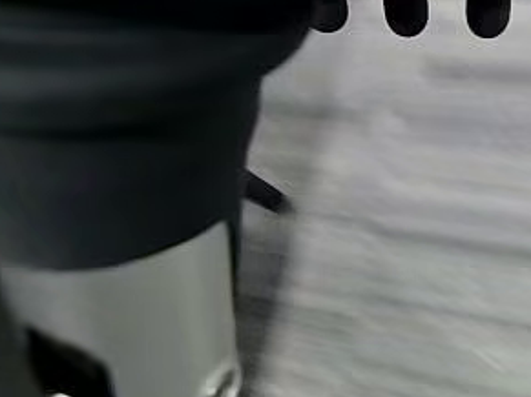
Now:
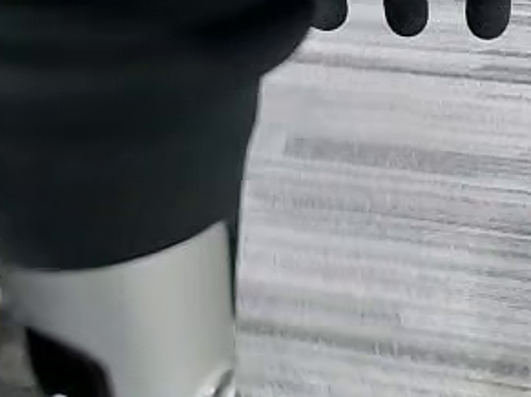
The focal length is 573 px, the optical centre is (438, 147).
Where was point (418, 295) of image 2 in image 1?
out of view
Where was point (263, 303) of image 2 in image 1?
[412, 212]
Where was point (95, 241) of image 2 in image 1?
on the gripper
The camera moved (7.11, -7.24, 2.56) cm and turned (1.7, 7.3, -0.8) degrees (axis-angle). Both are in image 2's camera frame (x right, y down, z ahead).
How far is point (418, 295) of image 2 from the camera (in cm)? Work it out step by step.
Same point in image 1: out of view, so can't triangulate
Estimated depth ≈ 59.3 cm
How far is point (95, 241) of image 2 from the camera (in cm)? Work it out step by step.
Same point in image 1: it moves with the camera, so can't triangulate
Estimated depth ≈ 5.6 cm
